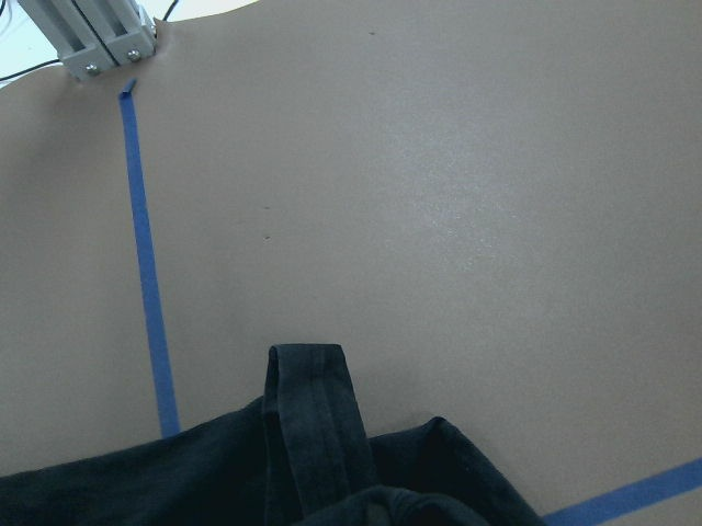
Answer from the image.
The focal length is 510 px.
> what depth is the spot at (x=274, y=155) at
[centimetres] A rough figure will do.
Somewhere near 33 cm.
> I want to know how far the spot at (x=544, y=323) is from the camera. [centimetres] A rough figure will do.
Roughly 25 cm.
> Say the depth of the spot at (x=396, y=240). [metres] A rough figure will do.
It's about 0.29 m away.
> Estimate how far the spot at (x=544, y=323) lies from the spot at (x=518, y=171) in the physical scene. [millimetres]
approx 94 mm
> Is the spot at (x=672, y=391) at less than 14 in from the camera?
yes
